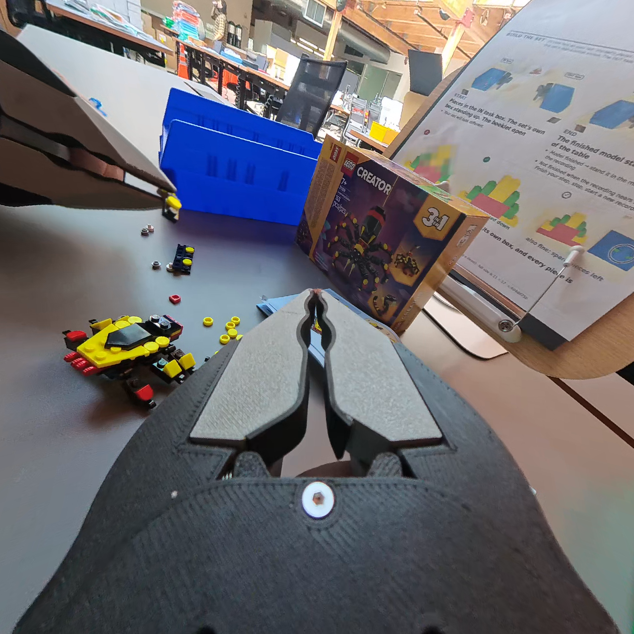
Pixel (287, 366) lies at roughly 9 centimetres from the camera.
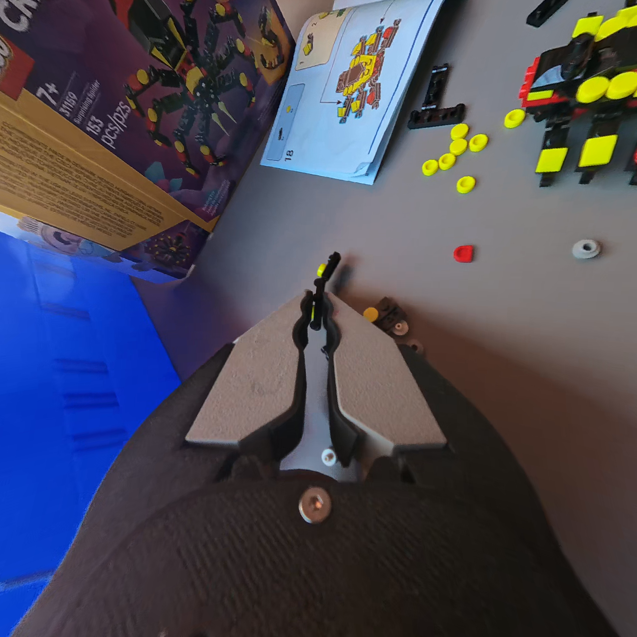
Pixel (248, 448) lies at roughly 6 centimetres from the camera.
